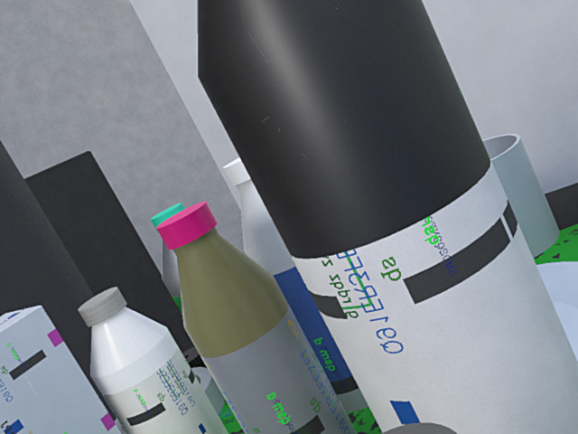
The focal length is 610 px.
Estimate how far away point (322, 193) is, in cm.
20.9
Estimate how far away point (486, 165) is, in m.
0.223
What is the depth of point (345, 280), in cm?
22.0
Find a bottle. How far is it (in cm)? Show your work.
Location: (248, 334)
Edge pixels: (202, 358), (291, 310)
Apparent span = √((291 − 202)² + (358 − 310)²) = 101 px
Physical span ≈ 5.4 cm
Depth = focal length × physical span / apparent span = 610 × 5.4 / 101 = 32.6 cm
